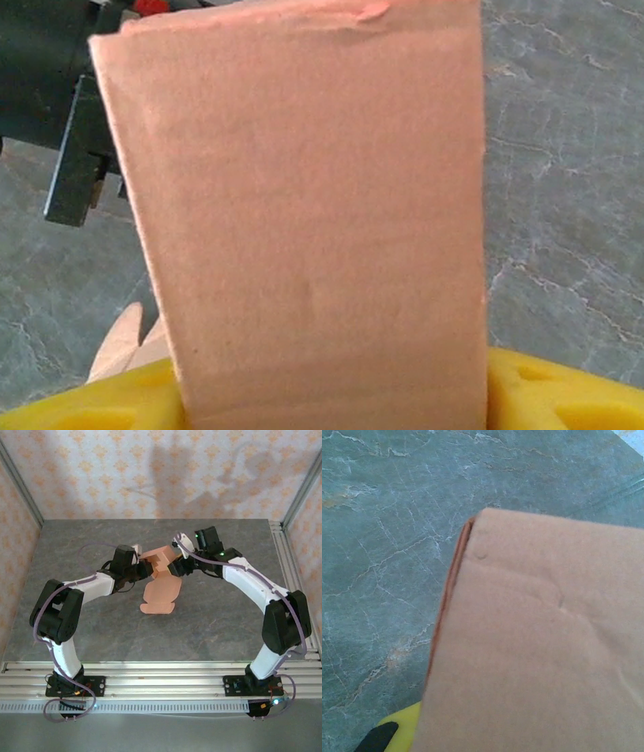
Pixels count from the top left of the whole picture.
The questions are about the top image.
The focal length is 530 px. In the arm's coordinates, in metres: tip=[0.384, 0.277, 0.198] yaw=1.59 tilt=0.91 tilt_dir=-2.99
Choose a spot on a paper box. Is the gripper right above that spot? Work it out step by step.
Paper box: at (307, 190)
Going straight down, the gripper lands at: (341, 372)
Error right in the picture ≈ 0.003 m
Error up in the picture ≈ 0.016 m
Picture right, in the arm's axes = (cos(yaw), sin(yaw)) = (cos(1.59), sin(1.59)) = (-0.019, 1.000)
Picture up, in the arm's axes = (-sin(yaw), cos(yaw)) = (-1.000, -0.019)
Move = error right × picture right + error up × picture up = 0.003 × (-0.019, 1.000) + 0.016 × (-1.000, -0.019) = (-0.016, 0.003) m
Target = tip + move = (0.384, 0.277) + (-0.016, 0.003) = (0.368, 0.280) m
Distance to move = √((-0.016)² + 0.003²) = 0.016 m
Lined up (within 0.02 m)? 0.016 < 0.02, so yes
